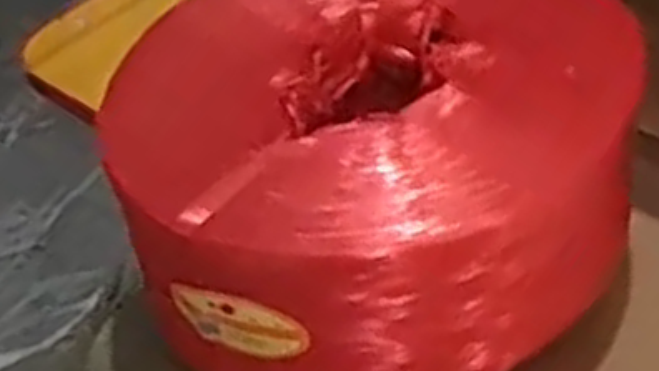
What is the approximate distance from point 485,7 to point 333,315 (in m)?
0.212

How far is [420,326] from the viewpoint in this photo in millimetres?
568

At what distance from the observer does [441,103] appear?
1.952 ft

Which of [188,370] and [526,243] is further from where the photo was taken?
[188,370]

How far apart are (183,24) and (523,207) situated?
9.11 inches

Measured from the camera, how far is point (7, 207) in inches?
69.92

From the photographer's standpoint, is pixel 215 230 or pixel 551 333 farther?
pixel 551 333

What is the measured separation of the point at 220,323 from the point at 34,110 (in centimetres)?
140.1

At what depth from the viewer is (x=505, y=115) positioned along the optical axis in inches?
22.59

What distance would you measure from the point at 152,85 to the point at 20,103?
1.344m

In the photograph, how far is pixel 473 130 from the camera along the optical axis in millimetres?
575

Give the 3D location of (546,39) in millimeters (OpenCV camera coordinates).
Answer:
(115, -78, 612)

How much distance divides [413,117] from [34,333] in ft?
3.716

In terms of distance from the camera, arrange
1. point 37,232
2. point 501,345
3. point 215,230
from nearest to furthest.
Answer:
point 215,230 < point 501,345 < point 37,232

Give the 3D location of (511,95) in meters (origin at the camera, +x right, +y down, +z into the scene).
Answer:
(0.093, -0.046, 0.585)

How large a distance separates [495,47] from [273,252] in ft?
0.598

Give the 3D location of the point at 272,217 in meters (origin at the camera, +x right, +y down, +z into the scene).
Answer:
(-0.026, 0.015, 0.535)

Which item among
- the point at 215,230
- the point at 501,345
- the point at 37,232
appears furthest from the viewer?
the point at 37,232

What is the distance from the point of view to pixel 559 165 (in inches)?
21.34

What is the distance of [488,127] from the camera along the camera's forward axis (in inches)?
22.55

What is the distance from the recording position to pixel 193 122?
0.596 m

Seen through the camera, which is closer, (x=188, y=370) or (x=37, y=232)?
(x=188, y=370)

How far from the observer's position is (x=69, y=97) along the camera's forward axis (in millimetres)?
850
